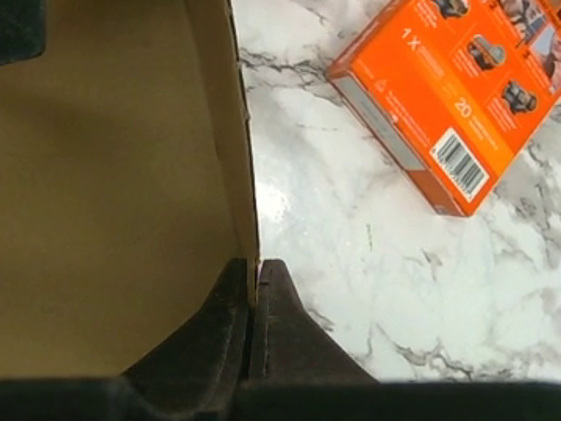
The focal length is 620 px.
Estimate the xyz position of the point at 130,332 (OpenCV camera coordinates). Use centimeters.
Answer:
(-4.7, 3.8, 19.5)

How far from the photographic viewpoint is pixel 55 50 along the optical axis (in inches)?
7.49

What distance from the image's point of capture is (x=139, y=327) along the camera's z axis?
193 millimetres

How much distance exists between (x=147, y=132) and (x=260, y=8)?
0.12m

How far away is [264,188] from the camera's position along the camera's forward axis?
28.3cm

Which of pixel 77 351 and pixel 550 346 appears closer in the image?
pixel 77 351

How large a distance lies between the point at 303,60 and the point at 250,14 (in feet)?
0.11

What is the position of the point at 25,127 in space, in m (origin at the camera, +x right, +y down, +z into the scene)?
(-0.083, -0.027, 0.199)

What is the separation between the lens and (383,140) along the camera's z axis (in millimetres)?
301

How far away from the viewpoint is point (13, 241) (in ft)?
0.67

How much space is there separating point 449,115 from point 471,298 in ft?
0.35

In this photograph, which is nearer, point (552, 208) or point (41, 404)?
point (41, 404)

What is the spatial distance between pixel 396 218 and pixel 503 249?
0.08 m

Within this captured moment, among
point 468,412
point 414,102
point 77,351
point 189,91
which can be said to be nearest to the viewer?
point 468,412

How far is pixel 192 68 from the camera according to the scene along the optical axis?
0.590 ft

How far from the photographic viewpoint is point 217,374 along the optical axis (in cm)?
8.1

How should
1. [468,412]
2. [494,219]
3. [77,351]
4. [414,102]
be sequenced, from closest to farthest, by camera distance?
[468,412], [77,351], [414,102], [494,219]

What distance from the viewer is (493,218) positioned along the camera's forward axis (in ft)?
1.11

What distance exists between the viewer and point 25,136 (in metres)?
0.20

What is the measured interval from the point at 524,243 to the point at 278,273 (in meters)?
0.26

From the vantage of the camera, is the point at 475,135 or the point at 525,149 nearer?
the point at 475,135

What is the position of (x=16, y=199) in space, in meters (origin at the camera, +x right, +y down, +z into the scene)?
(-0.087, -0.004, 0.201)
